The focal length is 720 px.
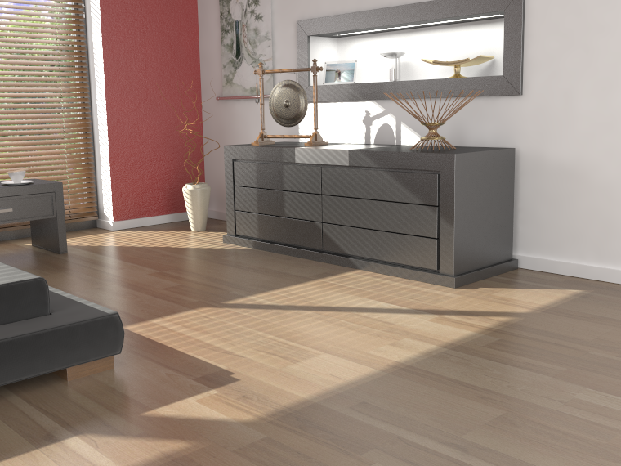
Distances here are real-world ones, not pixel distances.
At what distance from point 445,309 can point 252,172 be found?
1.71m

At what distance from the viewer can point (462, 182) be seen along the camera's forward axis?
3.28 metres

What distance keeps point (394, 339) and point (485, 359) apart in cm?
35

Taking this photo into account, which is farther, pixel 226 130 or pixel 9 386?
pixel 226 130

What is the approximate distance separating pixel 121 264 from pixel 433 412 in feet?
7.94

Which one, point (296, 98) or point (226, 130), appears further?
point (226, 130)

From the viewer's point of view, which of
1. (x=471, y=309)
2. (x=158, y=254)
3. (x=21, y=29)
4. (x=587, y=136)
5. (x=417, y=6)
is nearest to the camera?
(x=471, y=309)

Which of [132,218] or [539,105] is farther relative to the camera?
[132,218]

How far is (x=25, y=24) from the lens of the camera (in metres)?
4.68

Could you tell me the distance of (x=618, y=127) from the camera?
10.7 feet

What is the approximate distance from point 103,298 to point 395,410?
1.71 m

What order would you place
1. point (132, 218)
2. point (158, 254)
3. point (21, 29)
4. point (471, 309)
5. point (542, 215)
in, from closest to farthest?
1. point (471, 309)
2. point (542, 215)
3. point (158, 254)
4. point (21, 29)
5. point (132, 218)

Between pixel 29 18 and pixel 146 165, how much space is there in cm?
124

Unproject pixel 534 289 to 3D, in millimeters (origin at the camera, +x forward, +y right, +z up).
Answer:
(3260, 1002, -250)

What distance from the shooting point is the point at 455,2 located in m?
3.74

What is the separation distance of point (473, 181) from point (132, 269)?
1807 millimetres

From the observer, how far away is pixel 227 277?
141 inches

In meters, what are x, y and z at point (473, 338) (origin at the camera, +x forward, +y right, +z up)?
(2.59, 0.58, -0.37)

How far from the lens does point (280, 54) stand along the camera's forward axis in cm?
478

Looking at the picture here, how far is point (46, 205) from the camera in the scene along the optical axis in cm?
418

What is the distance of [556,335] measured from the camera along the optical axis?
8.54 feet

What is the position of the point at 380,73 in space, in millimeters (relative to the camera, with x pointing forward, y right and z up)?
(4509, 435, 990)

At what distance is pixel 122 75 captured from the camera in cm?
500
